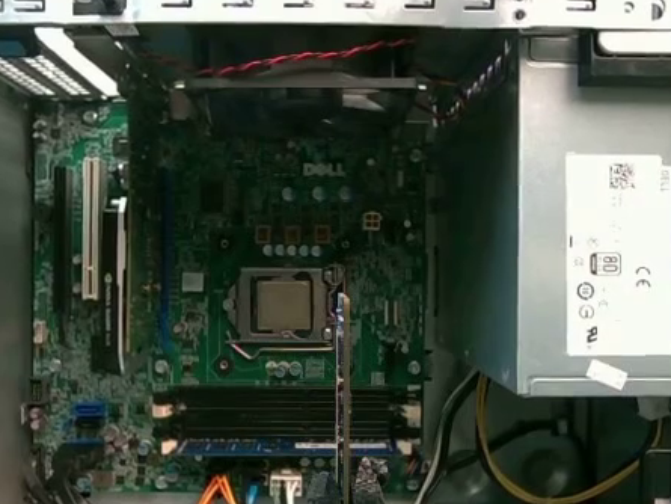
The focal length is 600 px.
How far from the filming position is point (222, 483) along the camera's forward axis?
336 millimetres

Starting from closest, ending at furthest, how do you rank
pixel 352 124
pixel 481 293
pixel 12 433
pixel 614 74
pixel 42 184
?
pixel 614 74
pixel 481 293
pixel 352 124
pixel 12 433
pixel 42 184

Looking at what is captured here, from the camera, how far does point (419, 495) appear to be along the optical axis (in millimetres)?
362

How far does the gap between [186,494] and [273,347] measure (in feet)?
0.347

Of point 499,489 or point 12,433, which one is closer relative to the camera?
point 12,433

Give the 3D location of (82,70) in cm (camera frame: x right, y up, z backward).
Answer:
(-13.4, 9.6, -30.9)

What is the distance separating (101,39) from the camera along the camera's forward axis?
0.868 feet

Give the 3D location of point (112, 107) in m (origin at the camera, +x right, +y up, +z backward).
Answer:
(-0.139, 0.090, -0.367)

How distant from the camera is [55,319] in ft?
1.178

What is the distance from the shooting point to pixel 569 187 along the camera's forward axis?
23.6cm

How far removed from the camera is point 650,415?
0.986 ft

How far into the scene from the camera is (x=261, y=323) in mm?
363

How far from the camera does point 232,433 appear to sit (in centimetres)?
35.7

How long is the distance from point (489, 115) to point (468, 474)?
0.759 ft

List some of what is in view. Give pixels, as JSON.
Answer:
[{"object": "ram", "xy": [343, 379]}]

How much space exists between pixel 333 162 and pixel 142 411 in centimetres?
19.4

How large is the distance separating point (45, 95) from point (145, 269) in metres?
0.133

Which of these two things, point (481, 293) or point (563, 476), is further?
point (563, 476)
